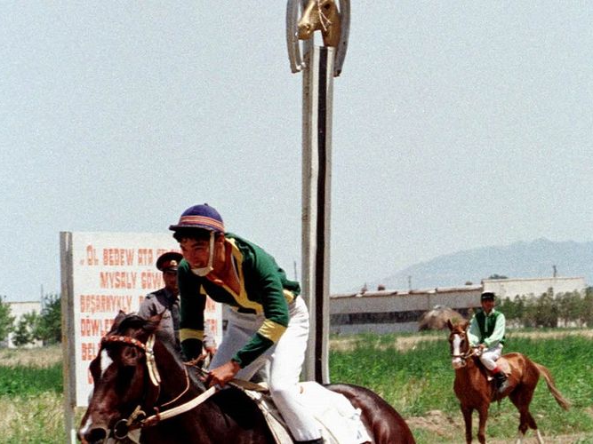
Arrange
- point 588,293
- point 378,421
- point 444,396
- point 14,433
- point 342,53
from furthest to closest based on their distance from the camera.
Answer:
1. point 588,293
2. point 444,396
3. point 14,433
4. point 342,53
5. point 378,421

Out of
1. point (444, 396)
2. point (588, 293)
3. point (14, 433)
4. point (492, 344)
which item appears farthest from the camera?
point (588, 293)

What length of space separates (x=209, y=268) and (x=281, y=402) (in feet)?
2.95

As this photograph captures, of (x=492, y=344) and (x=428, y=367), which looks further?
(x=428, y=367)

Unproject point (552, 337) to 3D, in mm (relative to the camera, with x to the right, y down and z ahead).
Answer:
(7732, 3504, 37908)

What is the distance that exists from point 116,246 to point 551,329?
44361mm

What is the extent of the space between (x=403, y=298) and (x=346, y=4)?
5778 centimetres

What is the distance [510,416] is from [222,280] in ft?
53.5

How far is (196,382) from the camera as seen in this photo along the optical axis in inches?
268

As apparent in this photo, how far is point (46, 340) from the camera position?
73.7 m

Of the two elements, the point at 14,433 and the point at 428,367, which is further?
the point at 428,367

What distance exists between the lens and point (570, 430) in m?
21.0

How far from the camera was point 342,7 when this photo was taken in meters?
11.7

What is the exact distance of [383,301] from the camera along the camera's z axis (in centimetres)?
7036

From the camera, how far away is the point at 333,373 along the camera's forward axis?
86.9 ft

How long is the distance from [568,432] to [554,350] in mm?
10893

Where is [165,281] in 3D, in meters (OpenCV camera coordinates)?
(-1.23, 0.56, 11.86)

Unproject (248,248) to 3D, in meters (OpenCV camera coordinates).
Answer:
(-0.27, 0.15, 7.08)

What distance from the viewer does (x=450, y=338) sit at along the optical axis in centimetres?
1946

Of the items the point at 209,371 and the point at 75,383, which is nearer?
the point at 209,371

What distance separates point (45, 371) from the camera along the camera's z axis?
3009cm

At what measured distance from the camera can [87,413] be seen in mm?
5961

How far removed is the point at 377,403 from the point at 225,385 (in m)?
1.48
